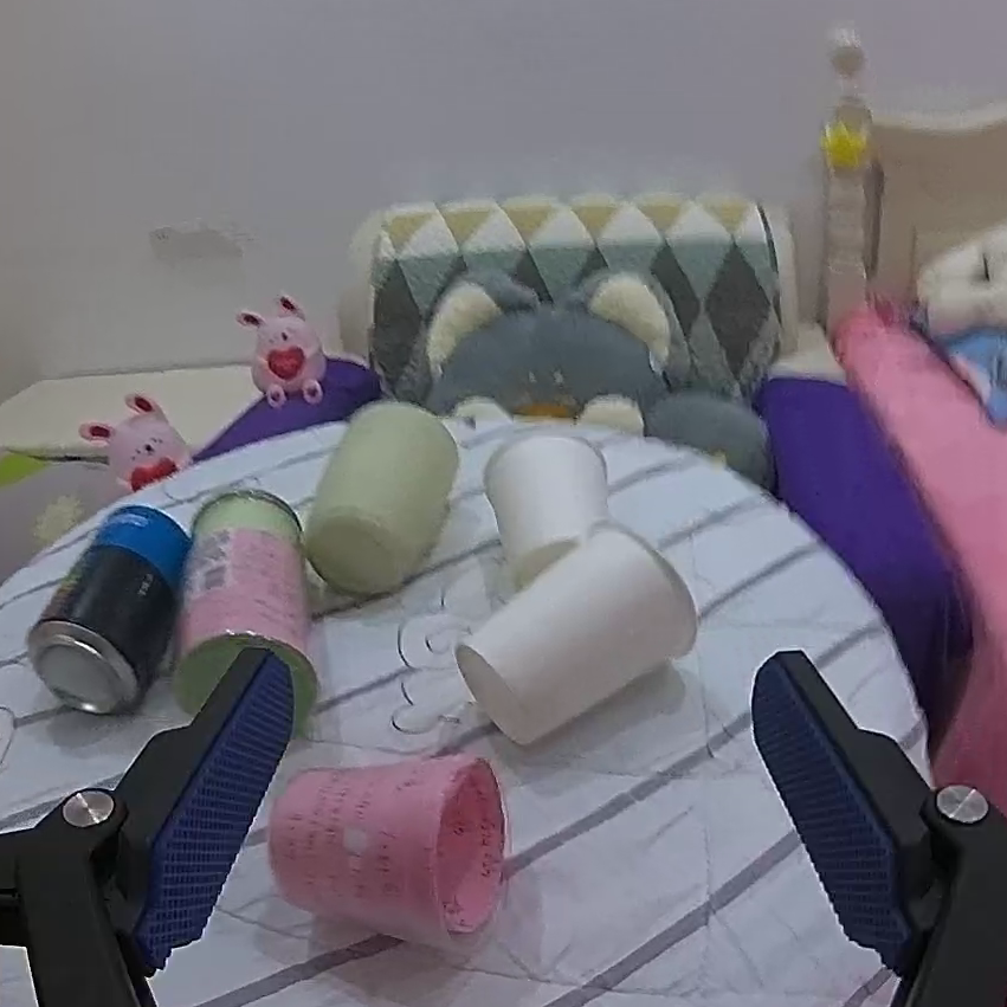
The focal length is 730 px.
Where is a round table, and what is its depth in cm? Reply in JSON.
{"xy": [651, 996], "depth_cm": 18.9}
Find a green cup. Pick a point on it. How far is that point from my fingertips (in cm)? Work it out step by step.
Where the fingertips would meet: pixel (526, 672), depth: about 12.9 cm
Green cup: pixel (380, 512), depth: about 38.6 cm
Ahead = object depth - fingertip depth = 38.6 - 12.9 = 25.7 cm
Right of the fingertips: about -7.6 cm
Down from the fingertips: about -1.4 cm
Total distance = sqrt(ahead^2 + right^2 + down^2) = sqrt(25.7^2 + (-7.6)^2 + (-1.4)^2) = 26.8 cm
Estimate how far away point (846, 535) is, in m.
0.671
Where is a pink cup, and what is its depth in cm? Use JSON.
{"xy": [397, 844], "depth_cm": 19.5}
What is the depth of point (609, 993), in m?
0.193
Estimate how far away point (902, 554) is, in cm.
62.5
